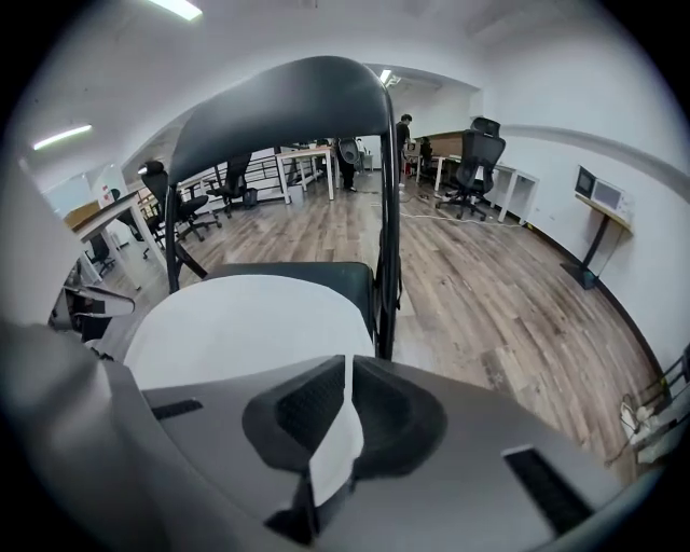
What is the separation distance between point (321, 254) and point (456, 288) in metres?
0.853

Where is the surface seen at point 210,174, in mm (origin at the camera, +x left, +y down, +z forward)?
(3108, -2330, 2651)

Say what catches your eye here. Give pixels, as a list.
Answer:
- cushion (248,317)
- backrest (280,107)

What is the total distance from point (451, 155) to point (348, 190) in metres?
2.364

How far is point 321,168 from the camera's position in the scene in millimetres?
4104

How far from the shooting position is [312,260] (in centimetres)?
104.6

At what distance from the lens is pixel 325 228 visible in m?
1.452

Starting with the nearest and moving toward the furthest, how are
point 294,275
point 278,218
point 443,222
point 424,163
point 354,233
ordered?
point 294,275 → point 354,233 → point 443,222 → point 278,218 → point 424,163

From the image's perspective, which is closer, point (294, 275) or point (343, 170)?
point (294, 275)

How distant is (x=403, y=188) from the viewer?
2.893 metres

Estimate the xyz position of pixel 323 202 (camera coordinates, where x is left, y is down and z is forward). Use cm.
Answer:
(35.2, -107.3, 218.9)

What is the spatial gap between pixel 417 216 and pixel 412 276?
1087 mm

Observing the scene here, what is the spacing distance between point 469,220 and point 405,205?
0.811 metres

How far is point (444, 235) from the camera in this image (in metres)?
1.286

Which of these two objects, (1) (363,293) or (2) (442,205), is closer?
(1) (363,293)

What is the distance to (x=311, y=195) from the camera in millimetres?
2594

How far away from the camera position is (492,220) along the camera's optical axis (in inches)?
65.74

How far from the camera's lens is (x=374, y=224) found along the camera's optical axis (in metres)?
1.471
